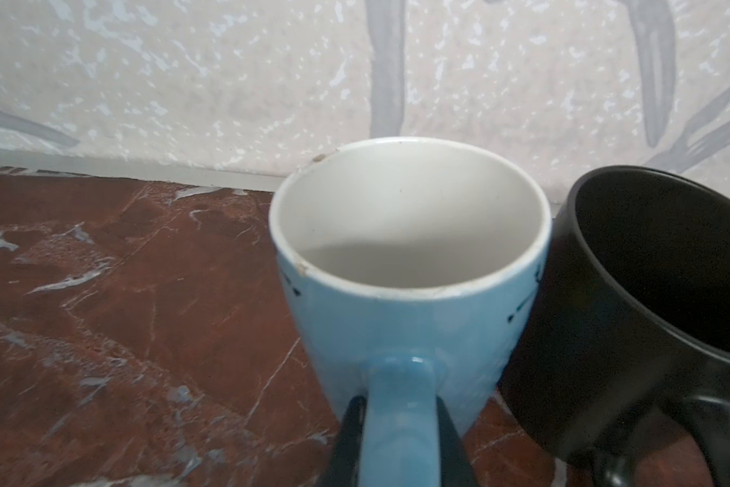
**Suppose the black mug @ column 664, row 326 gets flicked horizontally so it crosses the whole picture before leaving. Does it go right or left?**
left

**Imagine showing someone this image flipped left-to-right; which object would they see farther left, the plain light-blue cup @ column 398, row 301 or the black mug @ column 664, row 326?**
the black mug

